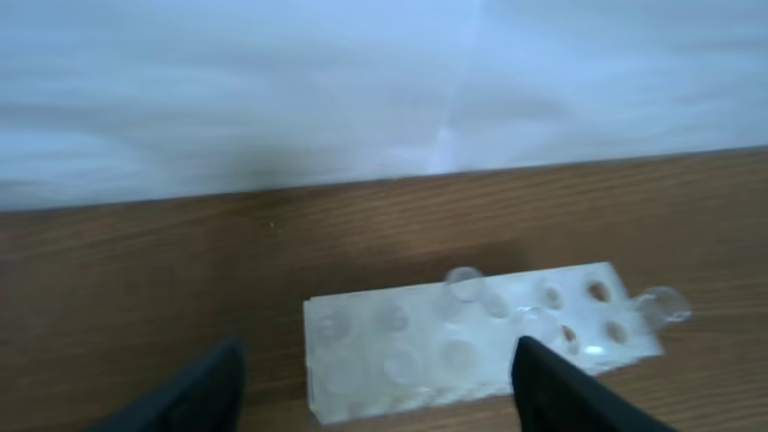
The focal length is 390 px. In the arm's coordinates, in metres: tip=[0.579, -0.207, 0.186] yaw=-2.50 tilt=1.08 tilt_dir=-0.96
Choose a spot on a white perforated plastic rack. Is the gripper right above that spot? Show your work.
White perforated plastic rack: pixel (412, 343)
Spot straight below the gripper: (364, 418)
Error right in the picture ≈ 0.023 m
Error up in the picture ≈ 0.034 m
Picture right, in the arm's axes = (cos(yaw), sin(yaw)) = (cos(-2.50), sin(-2.50)) = (-0.801, -0.598)
Picture up, in the arm's axes = (-sin(yaw), cos(yaw)) = (0.598, -0.801)
Move = error right × picture right + error up × picture up = 0.023 × (-0.801, -0.598) + 0.034 × (0.598, -0.801) = (0.002, -0.041) m
Target = tip + move = (0.579, -0.207) + (0.002, -0.041) = (0.581, -0.248) m
Length of the move = √(0.002² + (-0.041)²) = 0.041 m
Lined up (within 0.02 m)? 0.041 ≥ 0.02, so no
